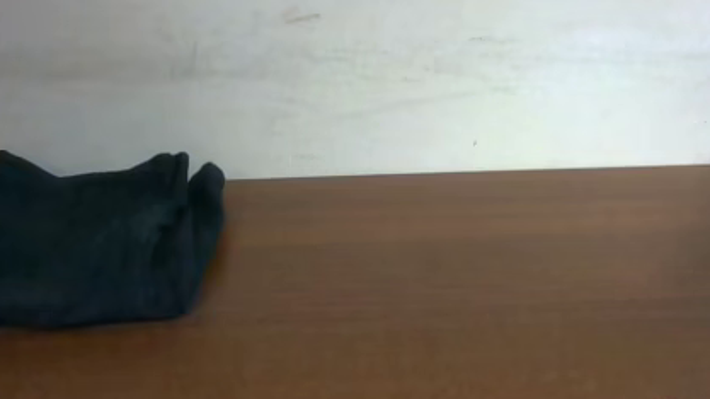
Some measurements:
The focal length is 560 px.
Depth to the point at <29, 306>, please. Give it in cm.
39cm
Depth to the point at <283, 70>, please. Give it in cm.
60cm
Depth to the point at <7, 241>, please. Give it in cm.
46cm
Depth to the point at <280, 268>, please. Give it in cm.
47cm
Depth to the point at <378, 300>, please. Give it in cm.
42cm
Depth to the point at <67, 318>, please. Give it in cm.
39cm
does the point at <337, 328> exceed 80cm in distance from the camera
nope
